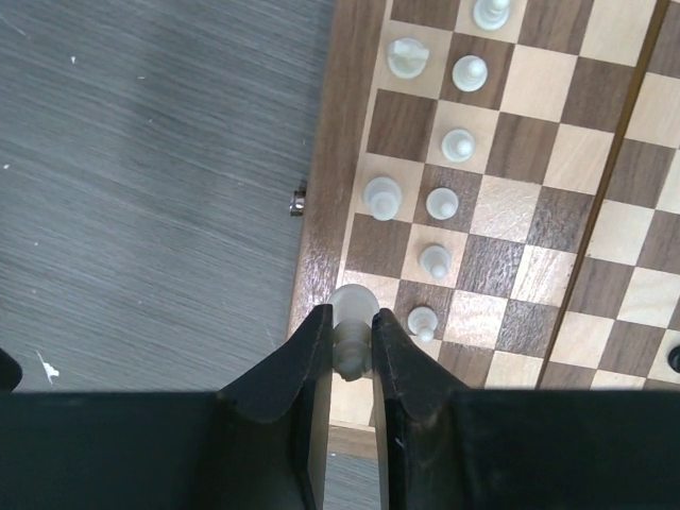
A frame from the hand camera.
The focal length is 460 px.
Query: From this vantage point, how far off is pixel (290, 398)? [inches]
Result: 2.9 in
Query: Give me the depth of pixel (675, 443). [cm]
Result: 3.0 cm
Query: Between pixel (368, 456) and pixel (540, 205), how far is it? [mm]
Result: 175 mm
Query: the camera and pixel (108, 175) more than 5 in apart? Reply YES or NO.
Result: YES
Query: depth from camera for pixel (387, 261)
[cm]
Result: 24.2 cm
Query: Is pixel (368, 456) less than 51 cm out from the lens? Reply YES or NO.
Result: YES
